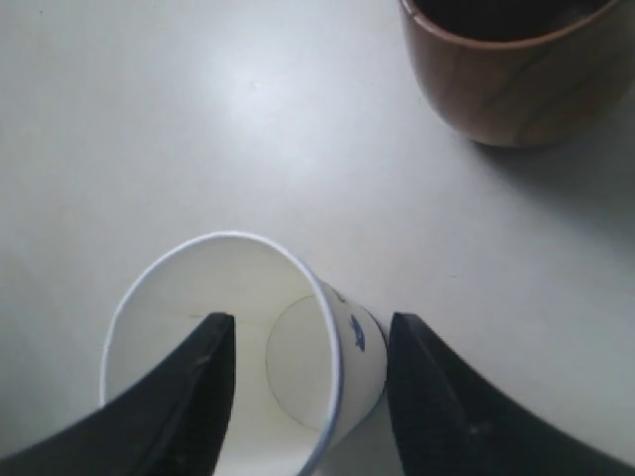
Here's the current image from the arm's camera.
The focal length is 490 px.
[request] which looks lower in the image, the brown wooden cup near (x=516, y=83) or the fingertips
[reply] In the image, the fingertips appear lower than the brown wooden cup near (x=516, y=83).
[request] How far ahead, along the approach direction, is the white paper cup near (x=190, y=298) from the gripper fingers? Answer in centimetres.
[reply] 4.3 cm ahead.
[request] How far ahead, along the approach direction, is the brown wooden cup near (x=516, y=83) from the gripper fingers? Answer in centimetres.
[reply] 3.9 cm ahead.
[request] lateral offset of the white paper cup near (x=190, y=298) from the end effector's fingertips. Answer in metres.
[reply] Around 0.041 m left.
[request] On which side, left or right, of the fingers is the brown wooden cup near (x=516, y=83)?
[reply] My answer: right.
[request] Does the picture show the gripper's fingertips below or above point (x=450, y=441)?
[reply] The gripper's fingertips appear above point (x=450, y=441) in the picture.
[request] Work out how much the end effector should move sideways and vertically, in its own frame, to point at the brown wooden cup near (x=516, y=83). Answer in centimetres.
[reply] Move 5.7 cm right and 5.9 cm up.
